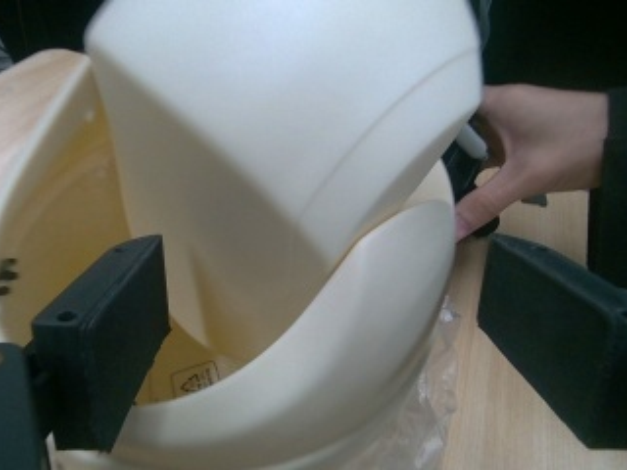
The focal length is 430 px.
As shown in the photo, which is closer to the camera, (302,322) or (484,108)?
(302,322)

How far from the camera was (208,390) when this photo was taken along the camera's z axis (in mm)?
79

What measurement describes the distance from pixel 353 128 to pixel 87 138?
96mm

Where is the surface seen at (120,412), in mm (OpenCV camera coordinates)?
(-33, 31, 71)

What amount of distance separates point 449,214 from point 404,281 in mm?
26

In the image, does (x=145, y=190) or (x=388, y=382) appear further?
(x=145, y=190)

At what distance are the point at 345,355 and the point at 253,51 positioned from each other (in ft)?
0.186

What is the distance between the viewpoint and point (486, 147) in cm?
25.9

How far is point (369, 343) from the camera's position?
0.261 ft

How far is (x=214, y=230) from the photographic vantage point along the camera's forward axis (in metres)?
0.096

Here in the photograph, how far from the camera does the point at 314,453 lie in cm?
9.0

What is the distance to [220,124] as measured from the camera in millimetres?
75

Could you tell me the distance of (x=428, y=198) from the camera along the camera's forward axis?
3.66 inches

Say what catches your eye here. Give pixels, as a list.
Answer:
- rim ring (355,324)
- thin clear liner bag (428,412)

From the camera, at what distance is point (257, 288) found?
0.097m

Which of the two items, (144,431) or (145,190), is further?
(145,190)

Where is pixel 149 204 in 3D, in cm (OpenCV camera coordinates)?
(-4.6, -0.9, 11.6)

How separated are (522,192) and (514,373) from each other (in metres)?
0.107
